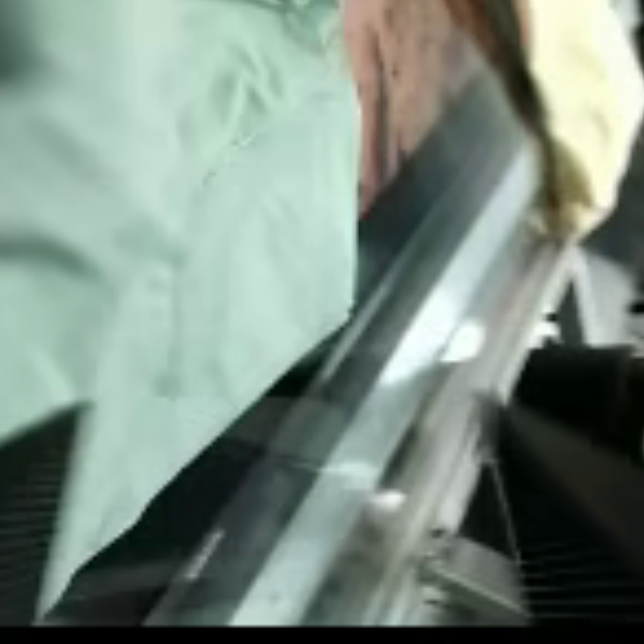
For pixel <641, 249> and pixel <584, 240>, how much farther from the camera is the first? Round it.
approximately 8 in

Determine whether pixel <310, 68> or pixel <628, 108> is closer to the camera.
pixel <310, 68>

Determine whether pixel <187, 108> is positioned at a distance of less than 9.8 in from the camera. Reply YES or NO.
NO

What's farther from the viewpoint: pixel <253, 46> or pixel <130, 28>?
pixel <253, 46>

How much distance lies between pixel <584, 240> and pixel <187, 108>, point to point? Round it.
approximately 22 in

I need the actual distance from pixel <253, 46> to pixel <628, 108>, not the on-screen one. Round it.
approximately 20 in

So how far is pixel <310, 68> from pixel <130, 28>? Round it.
approximately 6 in

